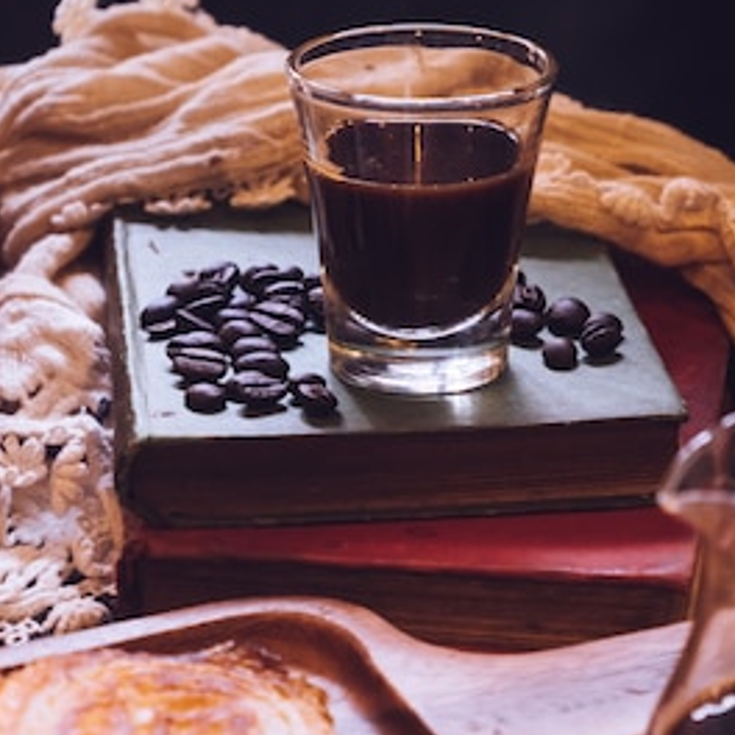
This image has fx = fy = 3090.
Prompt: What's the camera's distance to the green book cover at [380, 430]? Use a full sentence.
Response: The range from the camera to the green book cover at [380, 430] is 62.1 cm.

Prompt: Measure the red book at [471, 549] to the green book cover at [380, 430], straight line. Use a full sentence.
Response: A string stretched from the red book at [471, 549] to the green book cover at [380, 430] would measure 3.0 cm.

